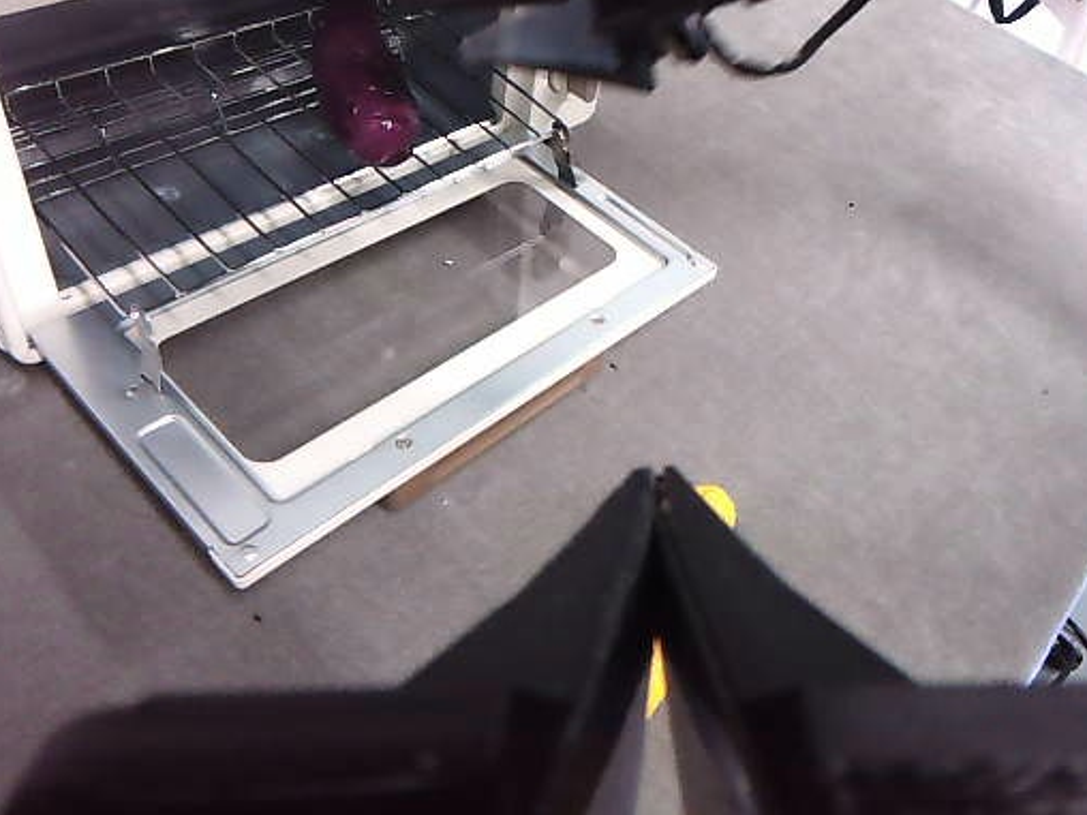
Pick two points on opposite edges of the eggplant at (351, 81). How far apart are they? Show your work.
Physical size ≈ 4.7 cm
Endpoints: (319, 95), (398, 62)
Size in the image = √((398 − 319)² + (95 − 62)²) = 86 px
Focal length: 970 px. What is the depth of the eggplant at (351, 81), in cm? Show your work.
Depth = focal length × physical size / size in the image = 970 × 4.7 / 86 = 53.0 cm
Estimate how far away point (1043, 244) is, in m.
0.708
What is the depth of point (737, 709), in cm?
7.3
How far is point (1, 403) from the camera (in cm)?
44.9
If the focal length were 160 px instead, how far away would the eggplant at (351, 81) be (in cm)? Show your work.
Depth = focal length × physical size / size in the image = 160 × 4.7 / 86 = 8.7 cm
